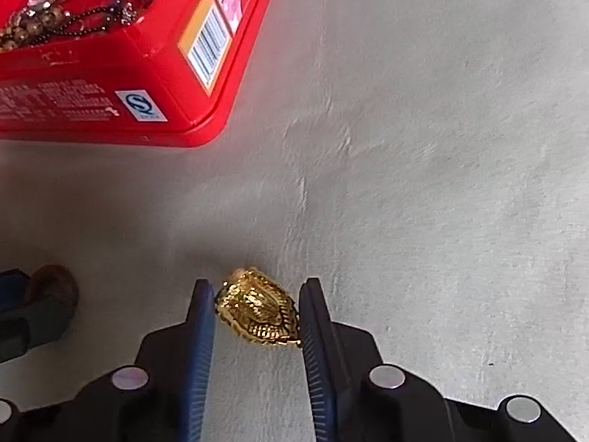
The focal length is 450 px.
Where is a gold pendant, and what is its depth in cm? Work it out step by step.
Location: (258, 308)
Opposite edges: (240, 336), (283, 289)
Span in pixels = sqrt((283 - 240)^2 + (336 - 289)^2) = 64 px
Real span: about 1.9 cm
Distance = focal length * real span / span in pixels = 450 * 1.9 / 64 = 13.4 cm
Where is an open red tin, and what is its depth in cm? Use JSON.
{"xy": [80, 109], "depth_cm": 18.8}
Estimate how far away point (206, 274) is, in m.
0.162
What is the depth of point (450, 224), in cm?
14.3
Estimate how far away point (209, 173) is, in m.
0.184
